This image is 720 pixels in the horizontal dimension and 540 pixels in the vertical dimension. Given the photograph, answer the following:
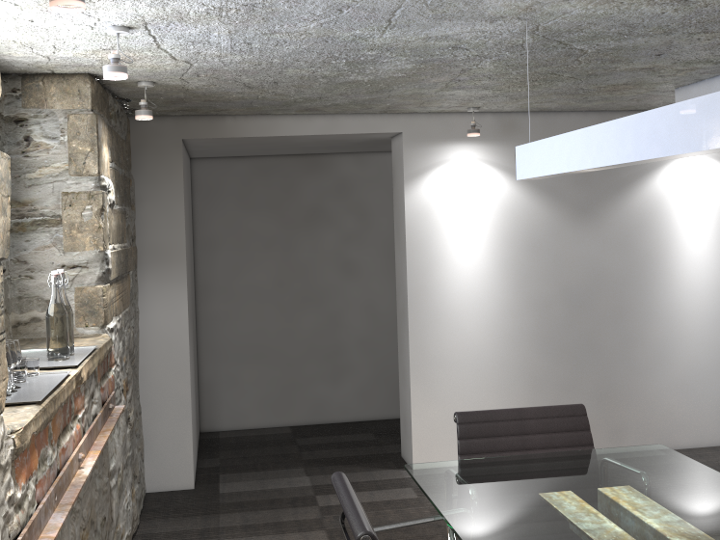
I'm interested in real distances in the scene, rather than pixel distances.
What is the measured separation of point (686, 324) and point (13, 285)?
4009 millimetres

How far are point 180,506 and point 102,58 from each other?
8.38 ft

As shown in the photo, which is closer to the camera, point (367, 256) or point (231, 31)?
point (231, 31)

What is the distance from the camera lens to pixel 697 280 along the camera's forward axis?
544 centimetres

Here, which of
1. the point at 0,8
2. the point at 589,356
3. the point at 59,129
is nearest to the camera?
the point at 0,8

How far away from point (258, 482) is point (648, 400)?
247 cm

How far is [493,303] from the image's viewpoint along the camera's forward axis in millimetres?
5226

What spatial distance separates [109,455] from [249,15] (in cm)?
189

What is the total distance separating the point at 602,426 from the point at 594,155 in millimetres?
3502

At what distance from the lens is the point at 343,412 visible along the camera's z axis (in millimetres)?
6497

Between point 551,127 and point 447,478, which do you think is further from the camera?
point 551,127

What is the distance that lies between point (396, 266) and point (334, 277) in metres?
1.10

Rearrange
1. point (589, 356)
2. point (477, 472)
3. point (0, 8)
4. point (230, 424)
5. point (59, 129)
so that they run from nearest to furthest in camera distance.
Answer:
point (0, 8), point (477, 472), point (59, 129), point (589, 356), point (230, 424)

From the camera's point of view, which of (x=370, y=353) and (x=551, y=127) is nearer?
(x=551, y=127)

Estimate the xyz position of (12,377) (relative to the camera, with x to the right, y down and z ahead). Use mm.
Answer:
(-953, 293, 2359)

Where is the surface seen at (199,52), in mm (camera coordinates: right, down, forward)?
(-597, -805, 3139)

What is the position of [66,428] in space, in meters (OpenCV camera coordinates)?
(-0.88, 0.47, 2.59)

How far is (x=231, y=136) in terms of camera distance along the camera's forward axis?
16.1 ft

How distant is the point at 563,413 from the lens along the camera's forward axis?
3016 millimetres

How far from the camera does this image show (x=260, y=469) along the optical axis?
534 cm

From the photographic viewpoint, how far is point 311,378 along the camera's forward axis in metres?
6.45

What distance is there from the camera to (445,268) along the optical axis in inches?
203

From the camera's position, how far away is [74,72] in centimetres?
345
